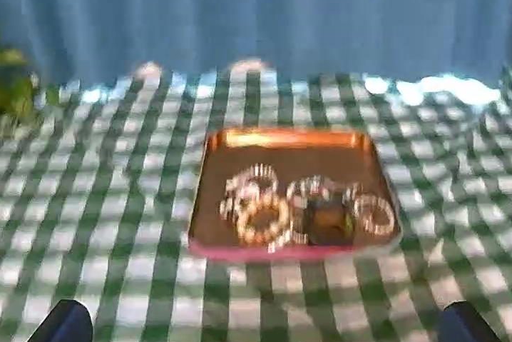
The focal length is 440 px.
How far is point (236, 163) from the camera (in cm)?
63.6
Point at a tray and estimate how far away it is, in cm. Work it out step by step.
Location: (346, 156)
Edges: (197, 195), (394, 195)
Apparent size = 394 - 197 = 197 px
Actual size ≈ 26.3 cm
Distance = focal length * actual size / apparent size = 440 * 26.3 / 197 = 58.7 cm
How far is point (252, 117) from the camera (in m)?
0.73
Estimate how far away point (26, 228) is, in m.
0.53
